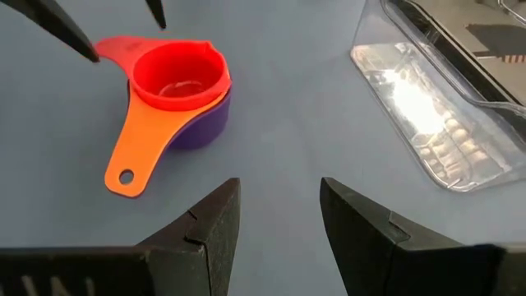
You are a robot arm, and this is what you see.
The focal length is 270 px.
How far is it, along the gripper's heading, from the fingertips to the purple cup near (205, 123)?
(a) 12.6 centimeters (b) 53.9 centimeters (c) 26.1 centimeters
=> a
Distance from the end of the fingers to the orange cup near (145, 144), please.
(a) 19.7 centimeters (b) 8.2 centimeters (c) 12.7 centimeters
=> c
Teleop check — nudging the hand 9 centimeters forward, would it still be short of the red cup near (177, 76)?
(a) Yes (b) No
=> a
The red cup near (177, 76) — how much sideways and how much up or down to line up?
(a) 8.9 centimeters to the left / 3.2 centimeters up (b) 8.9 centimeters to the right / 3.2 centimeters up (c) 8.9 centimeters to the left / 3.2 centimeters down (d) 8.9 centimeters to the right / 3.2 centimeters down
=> a
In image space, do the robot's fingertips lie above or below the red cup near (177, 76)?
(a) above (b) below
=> b
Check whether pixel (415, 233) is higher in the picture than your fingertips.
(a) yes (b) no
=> b
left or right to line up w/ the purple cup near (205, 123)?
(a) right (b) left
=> b
